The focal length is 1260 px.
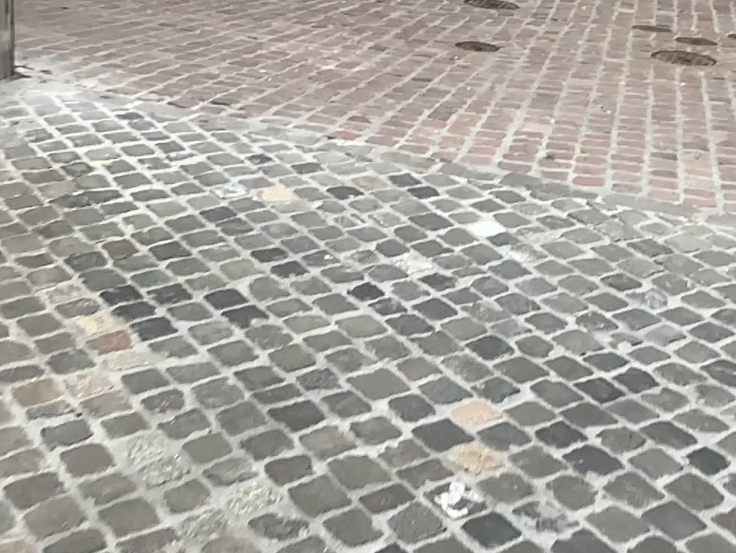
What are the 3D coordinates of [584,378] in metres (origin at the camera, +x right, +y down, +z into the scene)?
(0.47, 0.22, 2.71)

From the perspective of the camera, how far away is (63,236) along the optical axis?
10.8ft

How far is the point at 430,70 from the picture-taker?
5.03 metres

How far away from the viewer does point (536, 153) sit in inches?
160

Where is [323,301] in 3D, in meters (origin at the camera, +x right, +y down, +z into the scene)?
(-0.10, 0.06, 2.98)

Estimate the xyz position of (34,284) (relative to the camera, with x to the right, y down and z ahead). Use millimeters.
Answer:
(-803, 19, 3047)

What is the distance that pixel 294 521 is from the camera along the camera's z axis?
87.6 inches

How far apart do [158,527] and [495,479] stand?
2.07 ft

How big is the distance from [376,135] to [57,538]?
2242 millimetres

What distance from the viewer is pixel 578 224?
3478 mm

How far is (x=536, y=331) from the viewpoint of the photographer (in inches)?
114

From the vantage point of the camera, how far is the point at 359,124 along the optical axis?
425 cm

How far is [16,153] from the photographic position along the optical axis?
12.5 feet

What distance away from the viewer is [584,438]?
8.19 ft
